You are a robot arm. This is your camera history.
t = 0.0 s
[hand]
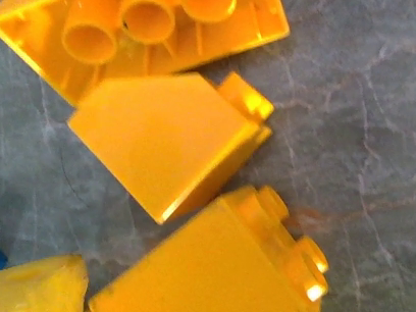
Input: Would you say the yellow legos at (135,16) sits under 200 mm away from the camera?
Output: yes
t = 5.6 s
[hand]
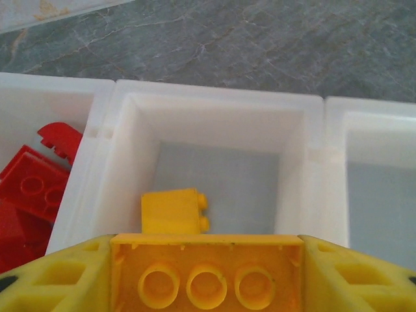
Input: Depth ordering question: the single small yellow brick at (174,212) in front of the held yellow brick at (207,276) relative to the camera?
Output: no
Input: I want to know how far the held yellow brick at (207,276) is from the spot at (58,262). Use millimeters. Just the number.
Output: 44
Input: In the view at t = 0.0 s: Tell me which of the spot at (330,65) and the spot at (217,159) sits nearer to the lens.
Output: spot at (217,159)
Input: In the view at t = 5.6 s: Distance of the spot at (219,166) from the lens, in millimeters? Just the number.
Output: 208
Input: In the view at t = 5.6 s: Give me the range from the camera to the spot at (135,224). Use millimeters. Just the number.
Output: 179
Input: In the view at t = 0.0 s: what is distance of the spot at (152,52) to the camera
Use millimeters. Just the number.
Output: 106
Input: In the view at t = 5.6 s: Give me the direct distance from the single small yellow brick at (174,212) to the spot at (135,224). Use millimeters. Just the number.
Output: 32
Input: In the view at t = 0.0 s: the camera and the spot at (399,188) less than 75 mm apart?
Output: no
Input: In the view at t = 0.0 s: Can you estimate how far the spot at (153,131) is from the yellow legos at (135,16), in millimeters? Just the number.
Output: 30
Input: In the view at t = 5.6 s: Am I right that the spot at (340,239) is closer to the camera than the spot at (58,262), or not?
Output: no
